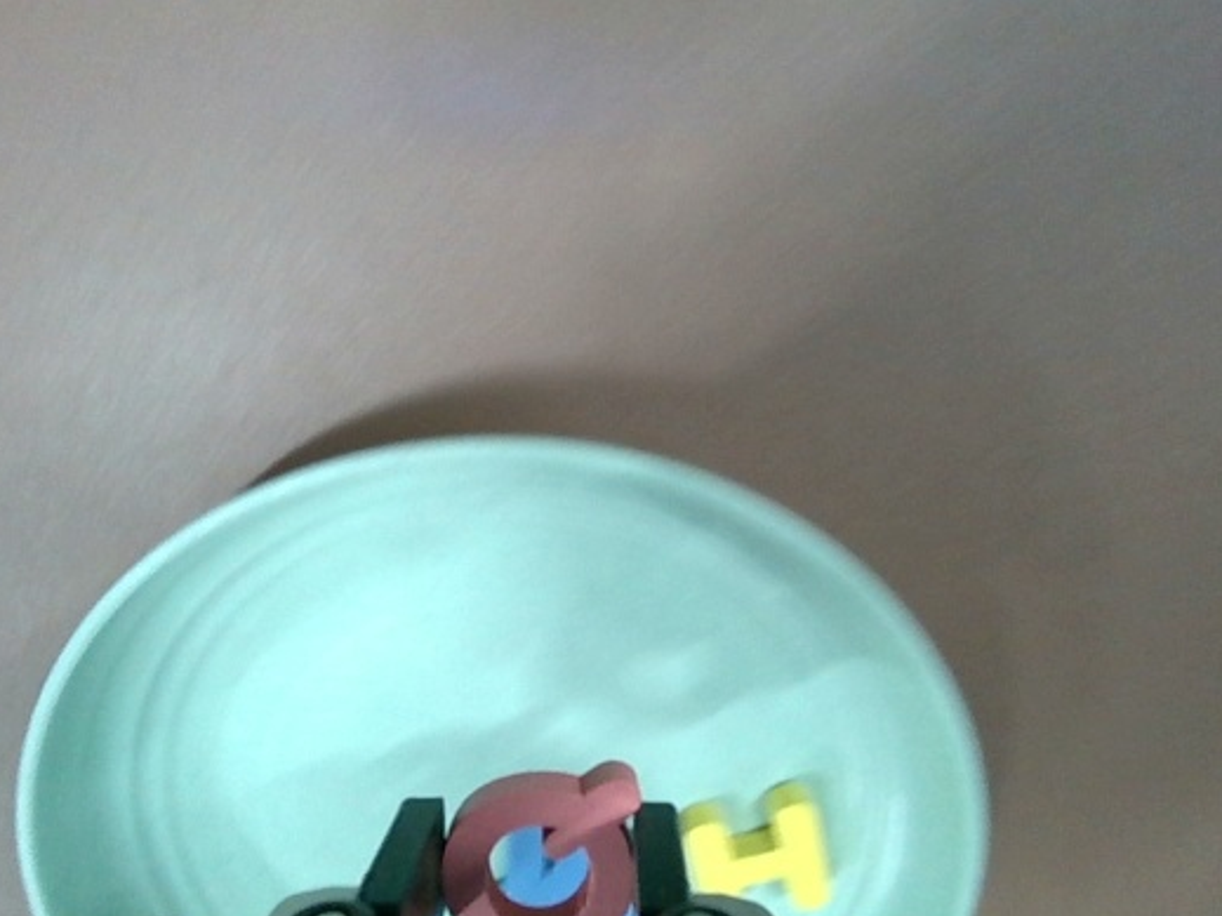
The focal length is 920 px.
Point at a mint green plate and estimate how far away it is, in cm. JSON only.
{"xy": [436, 618], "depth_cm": 19.3}
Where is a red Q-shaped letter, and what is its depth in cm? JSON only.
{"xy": [578, 808], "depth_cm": 14.3}
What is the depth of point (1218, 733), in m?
0.212
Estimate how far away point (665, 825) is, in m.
0.150
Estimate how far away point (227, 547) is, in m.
0.173
